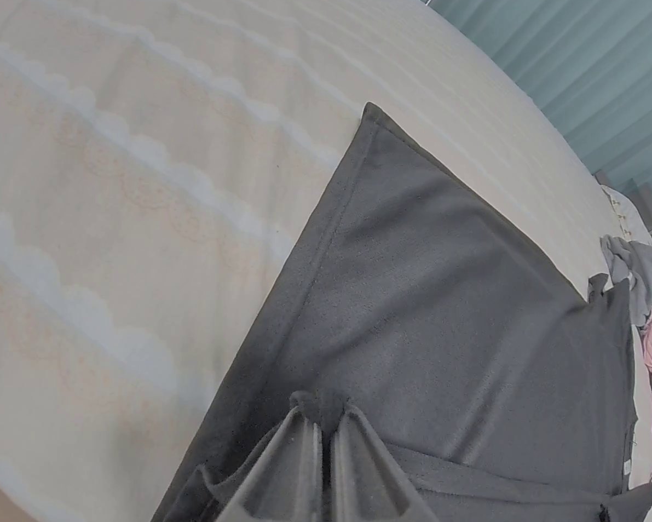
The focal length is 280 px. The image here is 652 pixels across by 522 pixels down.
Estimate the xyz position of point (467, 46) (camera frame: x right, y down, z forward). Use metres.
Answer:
(0.450, -0.688, 0.711)

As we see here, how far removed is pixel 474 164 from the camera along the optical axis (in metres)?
0.285

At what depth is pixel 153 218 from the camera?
4.51 inches

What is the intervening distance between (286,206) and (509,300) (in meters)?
0.177

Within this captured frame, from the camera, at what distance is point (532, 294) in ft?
0.682

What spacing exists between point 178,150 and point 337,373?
13.7 centimetres

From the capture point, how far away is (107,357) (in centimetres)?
8.6

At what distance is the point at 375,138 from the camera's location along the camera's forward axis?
0.202 metres

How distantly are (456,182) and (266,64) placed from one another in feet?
0.606

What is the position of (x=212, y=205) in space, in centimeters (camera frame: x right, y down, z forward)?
(-5.5, -2.7, 13.1)

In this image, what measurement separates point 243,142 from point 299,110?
59mm

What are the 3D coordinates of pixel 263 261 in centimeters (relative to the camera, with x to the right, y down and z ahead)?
(-2.9, 0.0, 13.1)

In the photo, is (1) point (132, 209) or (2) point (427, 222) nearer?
(1) point (132, 209)

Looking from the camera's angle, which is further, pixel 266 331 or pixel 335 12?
pixel 335 12

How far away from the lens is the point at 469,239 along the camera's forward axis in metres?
0.200

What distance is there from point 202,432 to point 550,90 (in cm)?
180.4

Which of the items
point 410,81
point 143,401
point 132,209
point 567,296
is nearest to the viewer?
point 143,401

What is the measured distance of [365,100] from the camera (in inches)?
9.23

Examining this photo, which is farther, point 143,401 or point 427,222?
point 427,222

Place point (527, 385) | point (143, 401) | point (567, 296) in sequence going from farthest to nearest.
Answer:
1. point (567, 296)
2. point (527, 385)
3. point (143, 401)

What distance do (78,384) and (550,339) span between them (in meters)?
0.313

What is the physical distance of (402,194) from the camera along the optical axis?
0.187 metres

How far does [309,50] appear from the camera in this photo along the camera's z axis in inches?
9.19
